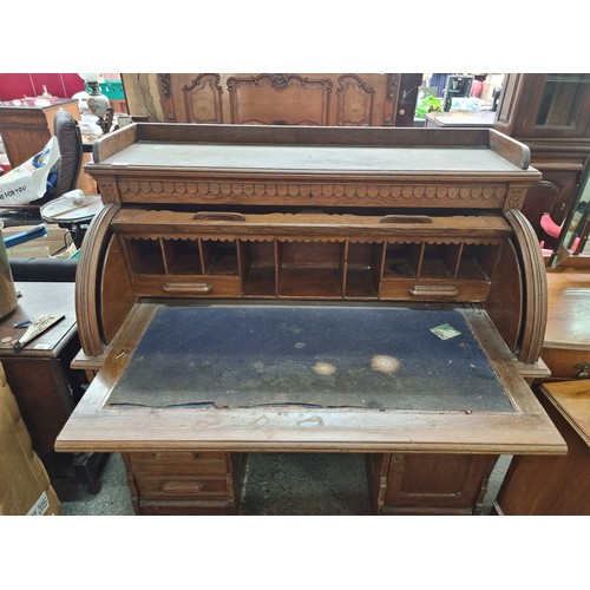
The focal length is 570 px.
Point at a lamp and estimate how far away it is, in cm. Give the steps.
Position in the image: (98, 102)
Endpoints: (87, 73), (107, 131)
Apparent span = sqrt((107 - 87)^2 + (131 - 73)^2) = 61 px
Real span: about 32.0 cm
Depth = focal length * real span / apparent span = 570 * 32.0 / 61 = 299.0 cm
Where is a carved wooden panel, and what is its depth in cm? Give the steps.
Position in the image: (283, 97)
Endpoints: (130, 97), (413, 99)
Apparent span = sqrt((413 - 130)^2 + (99 - 97)^2) = 283 px
Real span: about 134.7 cm
Depth = focal length * real span / apparent span = 570 * 134.7 / 283 = 271.3 cm
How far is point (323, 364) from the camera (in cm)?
156.3
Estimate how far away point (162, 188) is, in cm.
158.7
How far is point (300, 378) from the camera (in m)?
1.52
